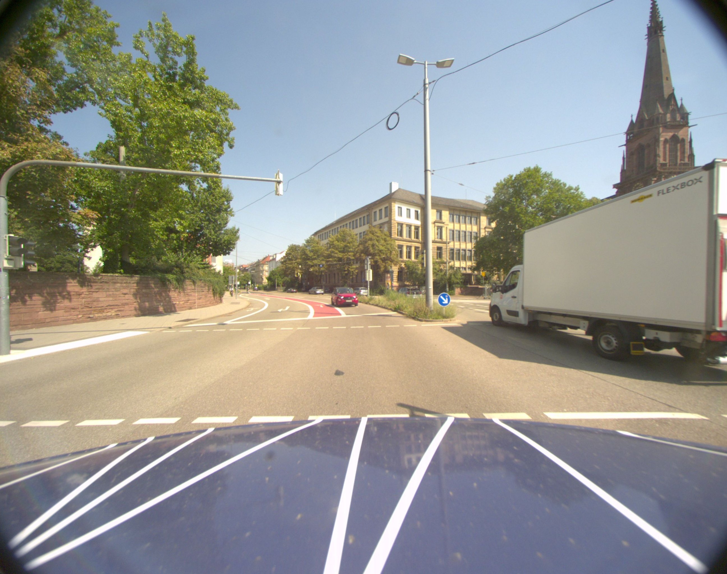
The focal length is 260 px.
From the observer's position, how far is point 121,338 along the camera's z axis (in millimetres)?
9625

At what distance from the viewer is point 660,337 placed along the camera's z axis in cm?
426

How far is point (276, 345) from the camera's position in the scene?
304 inches

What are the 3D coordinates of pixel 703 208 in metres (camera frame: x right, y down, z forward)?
(4.89, -1.17, 3.69)

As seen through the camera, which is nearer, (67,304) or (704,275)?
(704,275)

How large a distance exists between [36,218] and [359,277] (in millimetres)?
54652

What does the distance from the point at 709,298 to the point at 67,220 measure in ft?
58.8

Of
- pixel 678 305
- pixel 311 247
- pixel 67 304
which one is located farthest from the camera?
pixel 311 247

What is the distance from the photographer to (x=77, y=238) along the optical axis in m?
10.8

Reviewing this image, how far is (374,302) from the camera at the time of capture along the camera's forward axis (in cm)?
2172

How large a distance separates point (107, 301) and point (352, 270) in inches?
1735

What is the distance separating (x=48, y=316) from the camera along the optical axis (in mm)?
10767

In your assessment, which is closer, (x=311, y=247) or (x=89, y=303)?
(x=89, y=303)

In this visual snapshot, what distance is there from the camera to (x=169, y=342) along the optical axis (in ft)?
29.1

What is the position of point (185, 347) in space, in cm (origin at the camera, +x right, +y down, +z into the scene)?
(-559, 180, 794)

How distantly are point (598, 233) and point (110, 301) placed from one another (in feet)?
64.1

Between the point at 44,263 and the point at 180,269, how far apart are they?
9.19 meters

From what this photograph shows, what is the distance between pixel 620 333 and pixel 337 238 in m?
54.2

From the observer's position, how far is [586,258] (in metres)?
5.60

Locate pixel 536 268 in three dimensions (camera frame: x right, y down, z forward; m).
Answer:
(5.01, -0.63, 7.48)

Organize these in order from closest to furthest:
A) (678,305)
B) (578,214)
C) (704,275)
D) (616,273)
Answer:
1. (704,275)
2. (678,305)
3. (616,273)
4. (578,214)

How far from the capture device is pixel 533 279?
7.51 metres

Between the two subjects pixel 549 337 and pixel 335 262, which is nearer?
pixel 549 337
